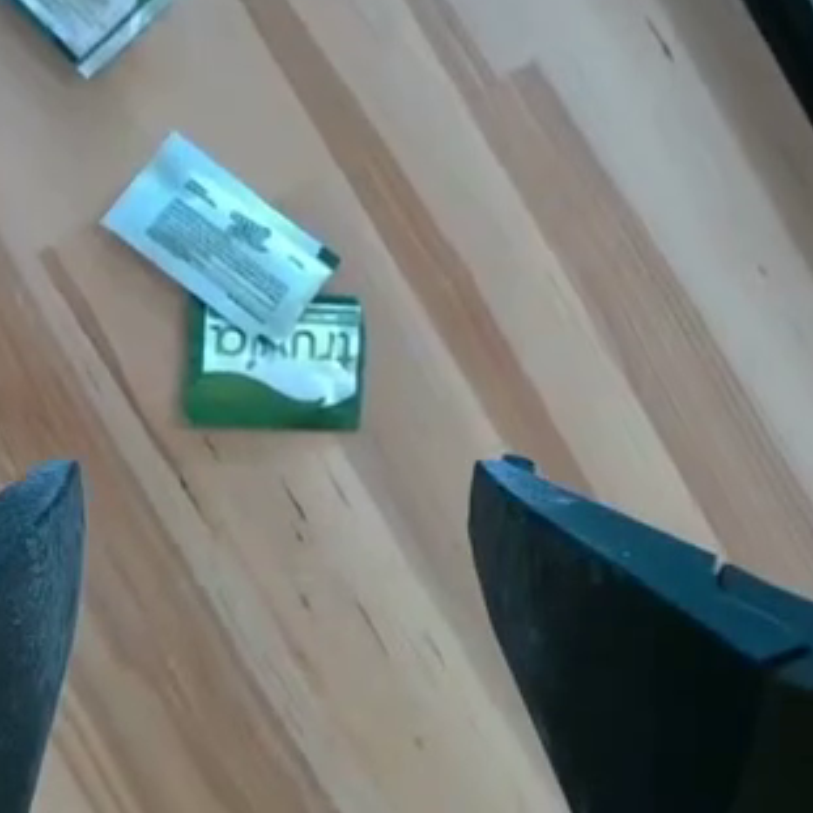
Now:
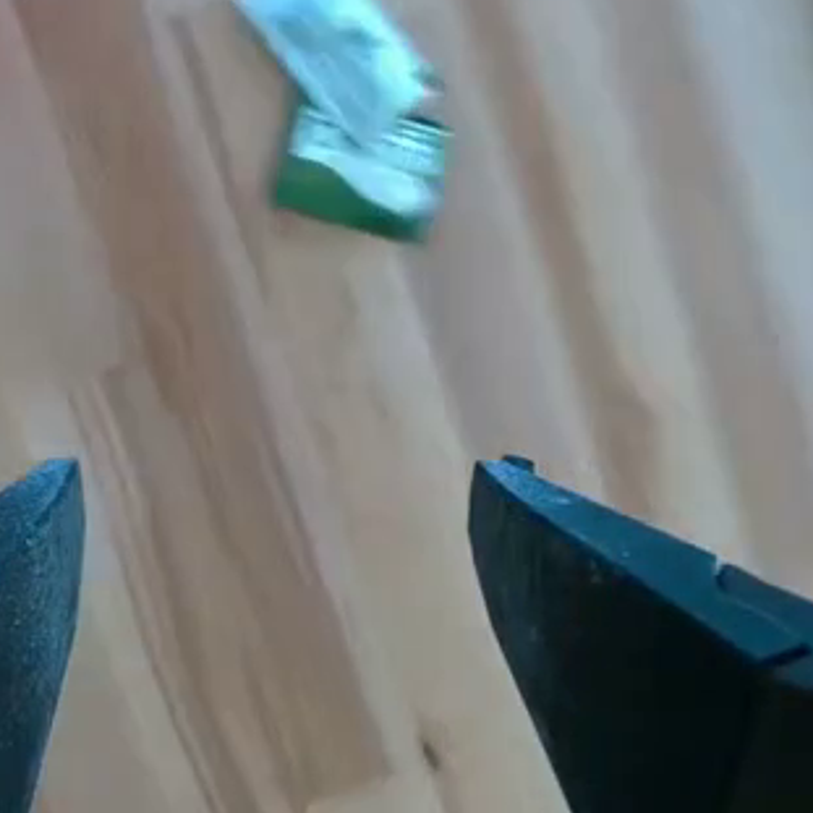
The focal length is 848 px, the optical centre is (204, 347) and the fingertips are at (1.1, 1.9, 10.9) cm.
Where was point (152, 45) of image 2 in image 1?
[26, 287]
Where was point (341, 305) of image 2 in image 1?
[290, 512]
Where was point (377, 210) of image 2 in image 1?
[306, 406]
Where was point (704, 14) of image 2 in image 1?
[598, 124]
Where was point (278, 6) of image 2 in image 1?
[151, 218]
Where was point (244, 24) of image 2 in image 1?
[119, 244]
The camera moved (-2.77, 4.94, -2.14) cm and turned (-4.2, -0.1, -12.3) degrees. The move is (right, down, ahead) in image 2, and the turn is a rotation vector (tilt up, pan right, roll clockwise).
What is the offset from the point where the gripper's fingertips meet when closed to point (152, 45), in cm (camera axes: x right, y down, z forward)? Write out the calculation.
Same point in image 1: (26, 287)
Lens distortion: small
Without the rotation = (26, 287) rotated by (4.2, 0.1, 12.3) degrees = (50, 188)
Disparity in y = 188 - 45 = 143 px
Pixels from centre = 188 - 347 = -159 px
Depth = (focal length × move down - pixels from centre × move ahead) / disparity = (848 × 4.94 - (-159) × (-2.14)) / 143 = (4189.12 - 340.26) / 143 = 3848.86 / 143 = 26.9 cm
Right of the camera = (x - centre x) × depth / focal length = (152 - 204) × 26.9 / 848 = -1.6 cm
Down from the camera = (y - centre y) × depth / focal length = (45 - 347) × 26.9 / 848 = -9.6 cm
From the fingertips = (right, down, depth) - fingertips = (-1.6, -9.6, 26.9) - (1.1, 1.9, 10.9) = (-2.7, -11.5, 16.0) cm
Between the fingers? no
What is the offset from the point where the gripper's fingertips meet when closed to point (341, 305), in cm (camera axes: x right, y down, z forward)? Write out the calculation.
Same point in image 1: (290, 512)
Lens distortion: small
Without the rotation = (290, 512) rotated by (4.2, 0.1, 12.3) degrees = (260, 463)
Disparity in y = 463 - 305 = 158 px
Pixels from centre = 463 - 347 = 116 px
Depth = (focal length × move down - pixels from centre × move ahead) / disparity = (848 × 4.94 - 116 × (-2.14)) / 158 = (4189.12 - (-248.24)) / 158 = 4437.36 / 158 = 28.1 cm
Right of the camera = (x - centre x) × depth / focal length = (341 - 204) × 28.1 / 848 = 4.5 cm
Down from the camera = (y - centre y) × depth / focal length = (305 - 347) × 28.1 / 848 = -1.4 cm
From the fingertips = (right, down, depth) - fingertips = (4.5, -1.4, 28.1) - (1.1, 1.9, 10.9) = (3.4, -3.3, 17.2) cm
Between the fingers? no
